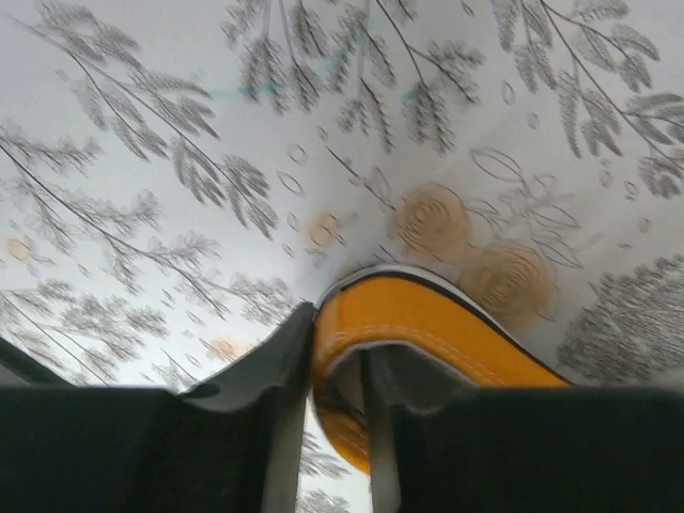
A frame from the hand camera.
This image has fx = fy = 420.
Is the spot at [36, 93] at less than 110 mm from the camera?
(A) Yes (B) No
B
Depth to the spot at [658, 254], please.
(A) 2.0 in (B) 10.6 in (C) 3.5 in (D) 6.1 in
D
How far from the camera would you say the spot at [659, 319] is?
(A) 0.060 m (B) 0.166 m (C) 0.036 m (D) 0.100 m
B
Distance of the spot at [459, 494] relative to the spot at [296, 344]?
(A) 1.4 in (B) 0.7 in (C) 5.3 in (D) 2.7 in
D
